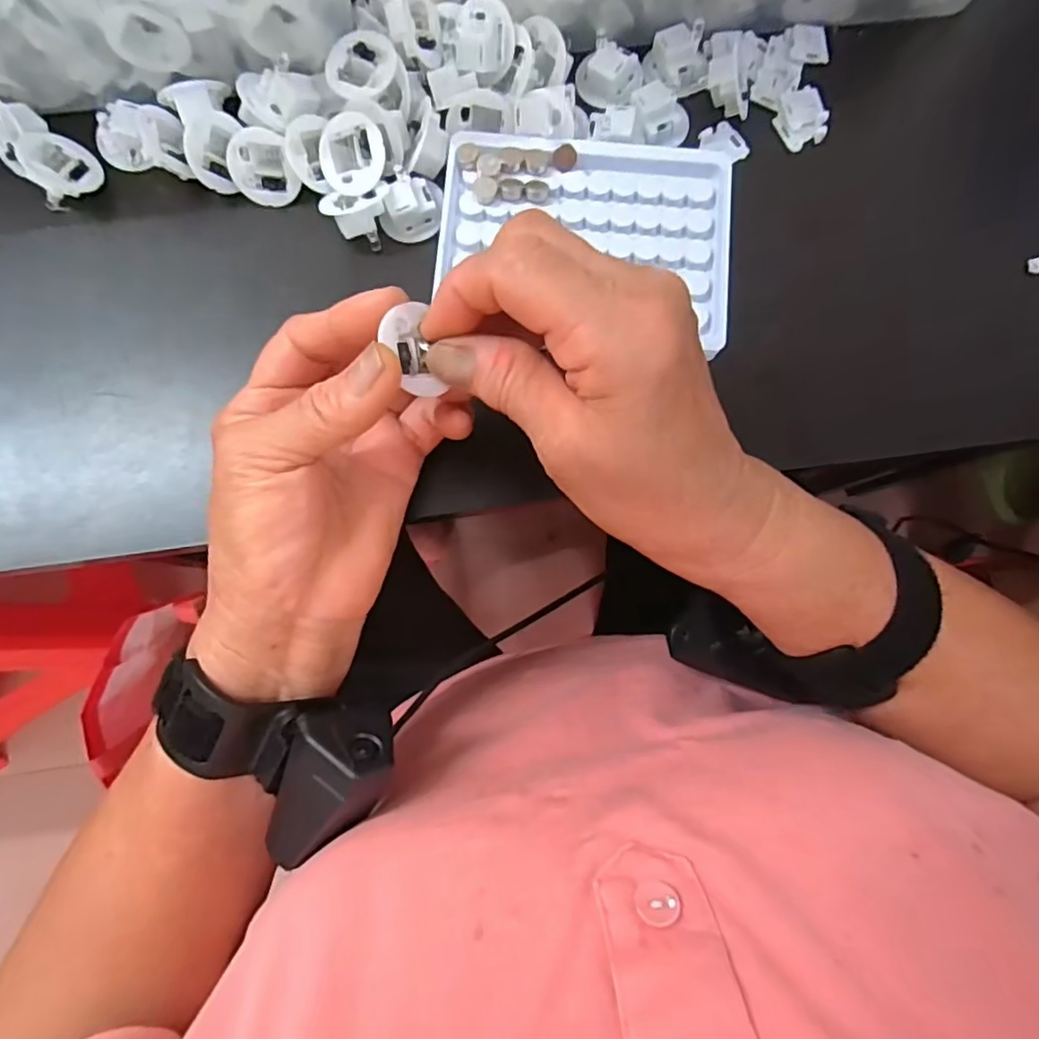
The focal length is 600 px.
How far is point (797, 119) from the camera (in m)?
0.292
